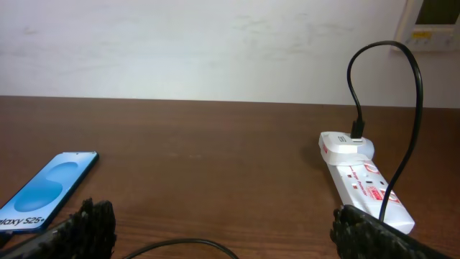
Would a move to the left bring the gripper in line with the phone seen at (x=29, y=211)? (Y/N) Y
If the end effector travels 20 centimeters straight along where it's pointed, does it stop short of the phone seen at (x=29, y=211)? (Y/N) N
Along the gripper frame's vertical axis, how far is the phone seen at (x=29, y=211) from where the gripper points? down 15.0 centimeters
